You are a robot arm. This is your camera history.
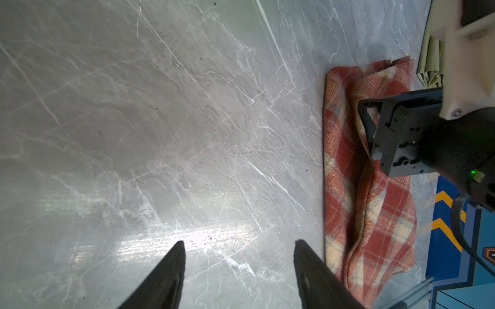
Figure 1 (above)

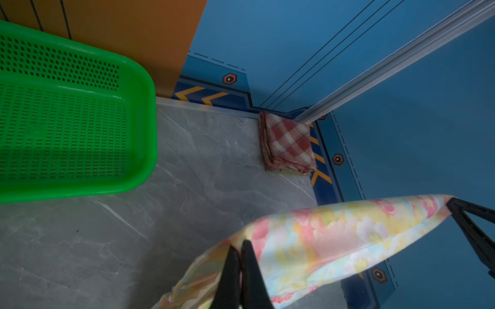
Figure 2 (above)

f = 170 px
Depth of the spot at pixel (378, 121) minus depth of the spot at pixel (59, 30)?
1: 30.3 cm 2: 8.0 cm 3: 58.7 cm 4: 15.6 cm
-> 1: 30.3 cm
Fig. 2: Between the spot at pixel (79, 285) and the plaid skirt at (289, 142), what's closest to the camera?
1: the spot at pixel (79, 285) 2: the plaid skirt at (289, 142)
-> 1: the spot at pixel (79, 285)
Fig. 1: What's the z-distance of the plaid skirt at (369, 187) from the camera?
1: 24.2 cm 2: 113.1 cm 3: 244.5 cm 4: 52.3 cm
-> 1: 24.2 cm
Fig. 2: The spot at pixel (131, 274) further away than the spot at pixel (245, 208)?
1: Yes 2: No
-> 2: No
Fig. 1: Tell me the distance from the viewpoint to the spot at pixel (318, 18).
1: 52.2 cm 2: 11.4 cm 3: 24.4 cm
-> 3: 24.4 cm
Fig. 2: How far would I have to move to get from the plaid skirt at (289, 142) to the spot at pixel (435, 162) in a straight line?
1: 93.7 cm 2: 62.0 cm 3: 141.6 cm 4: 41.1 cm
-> 4: 41.1 cm
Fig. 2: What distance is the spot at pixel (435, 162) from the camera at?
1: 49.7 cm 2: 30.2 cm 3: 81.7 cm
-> 1: 49.7 cm
